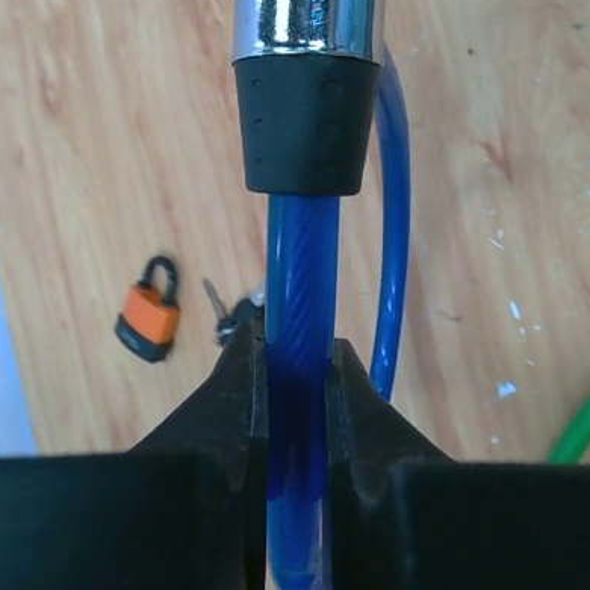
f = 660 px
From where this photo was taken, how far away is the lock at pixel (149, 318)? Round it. 46 centimeters
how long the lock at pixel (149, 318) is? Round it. 7 centimeters
